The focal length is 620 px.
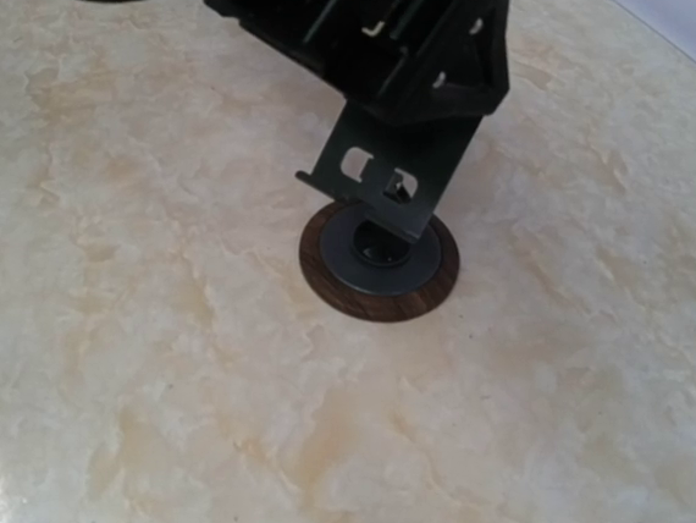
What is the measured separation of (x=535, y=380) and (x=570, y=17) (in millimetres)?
417

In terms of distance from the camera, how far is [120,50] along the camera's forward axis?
0.483 metres

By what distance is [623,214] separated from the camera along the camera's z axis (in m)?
0.406

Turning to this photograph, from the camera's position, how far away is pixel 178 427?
0.290m

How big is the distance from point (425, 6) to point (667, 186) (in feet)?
1.073

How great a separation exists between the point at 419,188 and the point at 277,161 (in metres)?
0.146

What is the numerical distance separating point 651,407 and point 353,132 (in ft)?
0.711

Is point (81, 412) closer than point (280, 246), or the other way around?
point (81, 412)

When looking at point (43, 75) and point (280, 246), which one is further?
point (43, 75)

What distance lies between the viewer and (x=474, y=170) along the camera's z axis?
0.421 metres

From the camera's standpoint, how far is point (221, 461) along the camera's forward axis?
0.921ft

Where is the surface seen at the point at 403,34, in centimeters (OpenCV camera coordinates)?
(1.7, -6.9, 18.4)

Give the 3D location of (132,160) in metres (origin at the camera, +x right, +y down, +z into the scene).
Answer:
(-0.144, -0.068, 0.402)

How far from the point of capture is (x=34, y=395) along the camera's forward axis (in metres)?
0.291

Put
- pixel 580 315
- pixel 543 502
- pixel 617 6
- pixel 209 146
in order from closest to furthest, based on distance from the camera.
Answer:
pixel 543 502 < pixel 580 315 < pixel 209 146 < pixel 617 6

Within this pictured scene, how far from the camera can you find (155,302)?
1.093 ft

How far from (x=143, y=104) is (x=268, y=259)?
17.6 cm

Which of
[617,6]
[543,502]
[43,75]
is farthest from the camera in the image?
[617,6]

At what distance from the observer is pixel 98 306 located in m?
0.328

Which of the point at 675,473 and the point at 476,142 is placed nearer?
the point at 675,473

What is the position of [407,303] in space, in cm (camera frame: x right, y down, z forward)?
(3.2, 2.3, 34.0)

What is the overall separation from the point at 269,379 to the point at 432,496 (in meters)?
0.099

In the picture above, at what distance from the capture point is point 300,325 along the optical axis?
0.332 meters
